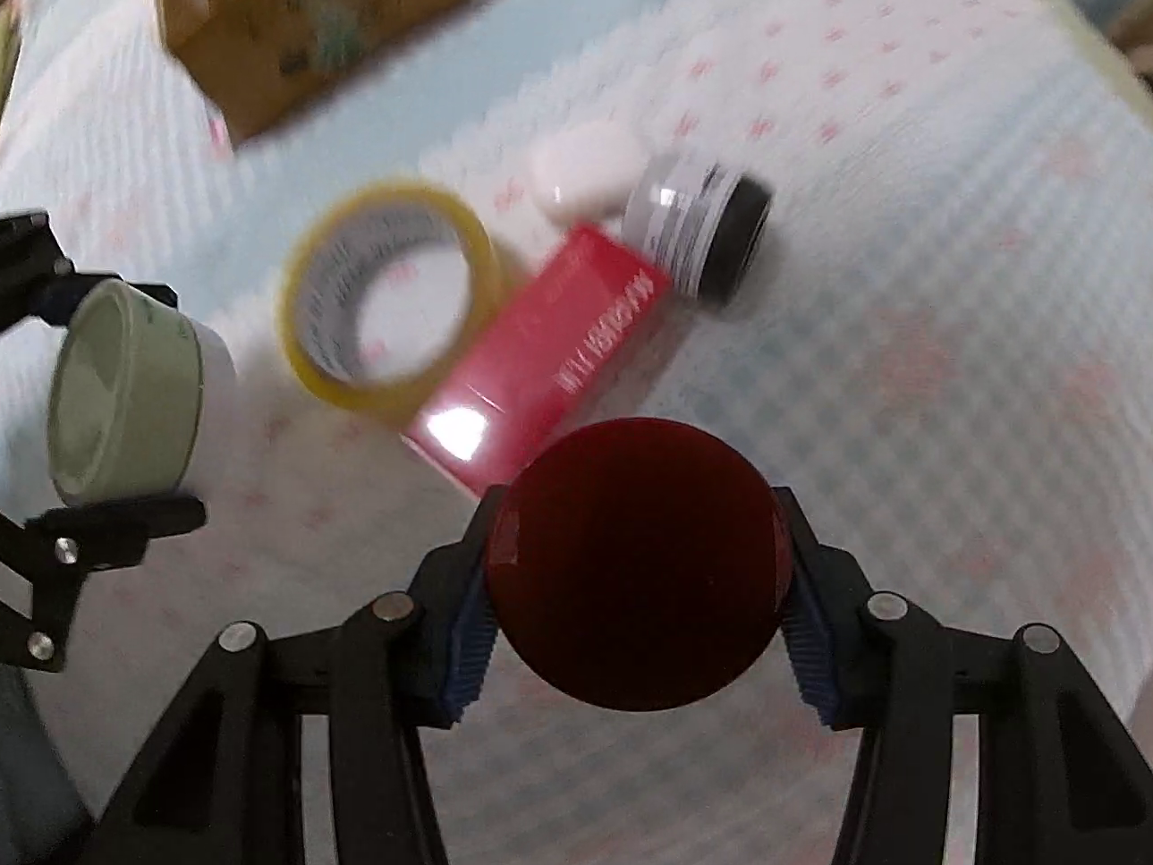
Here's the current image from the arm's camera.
For the quickest grab of the yellow tape roll, should the gripper parked at the right or left edge of the picture be used?
left
Hit the yellow tape roll from its right side, as seen in the image: would it move toward the picture's middle?
no
